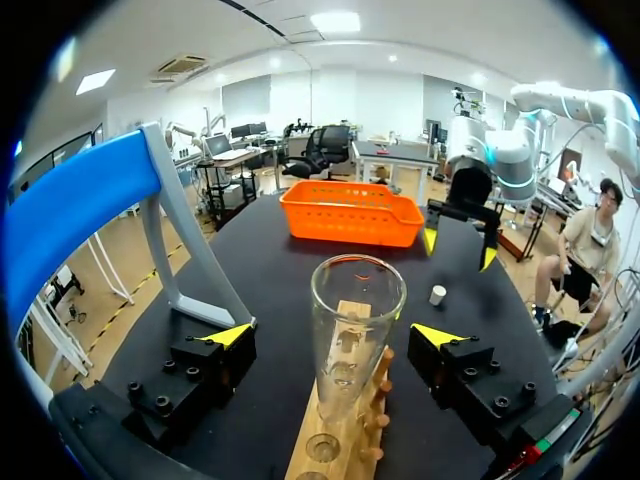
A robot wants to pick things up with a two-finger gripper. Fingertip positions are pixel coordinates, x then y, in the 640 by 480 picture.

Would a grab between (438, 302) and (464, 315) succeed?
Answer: No

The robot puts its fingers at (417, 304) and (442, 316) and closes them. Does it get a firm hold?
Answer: No

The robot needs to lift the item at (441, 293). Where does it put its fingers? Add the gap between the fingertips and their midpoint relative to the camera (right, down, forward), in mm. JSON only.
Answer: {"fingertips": [[424, 293], [446, 304]], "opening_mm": 42, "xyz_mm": [166, 78, 299]}

